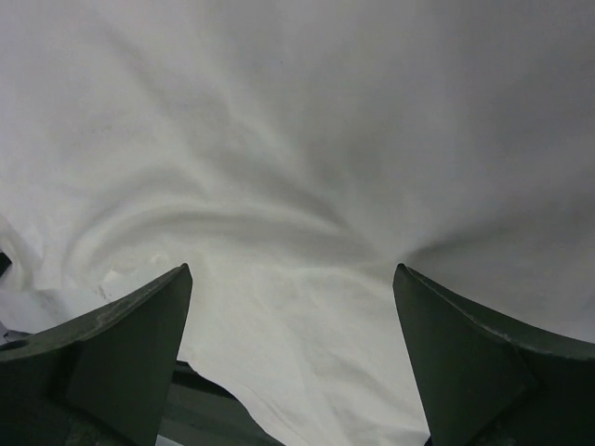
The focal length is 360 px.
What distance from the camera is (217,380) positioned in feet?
1.008

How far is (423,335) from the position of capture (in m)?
0.116

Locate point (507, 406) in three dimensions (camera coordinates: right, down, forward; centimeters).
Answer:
(4.1, 3.6, 7.0)

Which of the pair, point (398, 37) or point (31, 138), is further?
point (31, 138)

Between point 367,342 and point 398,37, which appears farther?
point 367,342

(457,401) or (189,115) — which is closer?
(457,401)

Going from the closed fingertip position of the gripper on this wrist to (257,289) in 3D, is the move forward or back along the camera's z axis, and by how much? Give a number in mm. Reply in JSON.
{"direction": "forward", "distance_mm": 69}

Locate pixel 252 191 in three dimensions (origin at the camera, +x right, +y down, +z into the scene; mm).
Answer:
(-21, -16, 180)

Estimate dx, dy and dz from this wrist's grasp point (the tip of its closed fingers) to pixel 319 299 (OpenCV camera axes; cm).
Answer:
(1.5, 2.0, 4.6)

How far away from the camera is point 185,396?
1.192 feet

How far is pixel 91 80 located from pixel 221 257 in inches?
4.87

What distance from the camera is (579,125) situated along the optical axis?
102 mm

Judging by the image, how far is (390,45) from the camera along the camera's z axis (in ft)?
0.383

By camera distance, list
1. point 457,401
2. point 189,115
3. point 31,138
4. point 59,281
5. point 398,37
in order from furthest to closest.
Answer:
1. point 59,281
2. point 31,138
3. point 189,115
4. point 398,37
5. point 457,401

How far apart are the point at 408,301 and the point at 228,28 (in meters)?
0.126

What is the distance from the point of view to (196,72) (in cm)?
16.2

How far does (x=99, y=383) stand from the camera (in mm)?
81

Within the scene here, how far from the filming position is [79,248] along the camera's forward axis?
1.059ft

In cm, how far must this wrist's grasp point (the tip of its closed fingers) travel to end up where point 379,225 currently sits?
4.2

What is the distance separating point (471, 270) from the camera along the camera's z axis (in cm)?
14.1

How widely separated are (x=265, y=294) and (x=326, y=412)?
0.096 m

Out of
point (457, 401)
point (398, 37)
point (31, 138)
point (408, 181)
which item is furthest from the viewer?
point (31, 138)

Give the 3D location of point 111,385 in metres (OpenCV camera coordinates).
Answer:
(-0.044, 0.038, 0.086)

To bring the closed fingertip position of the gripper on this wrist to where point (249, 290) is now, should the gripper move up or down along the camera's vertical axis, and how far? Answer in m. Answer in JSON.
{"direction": "down", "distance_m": 0.020}

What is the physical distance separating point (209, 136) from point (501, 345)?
0.149 meters

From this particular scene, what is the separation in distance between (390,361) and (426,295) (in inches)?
3.65

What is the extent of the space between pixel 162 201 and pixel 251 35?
4.75 inches
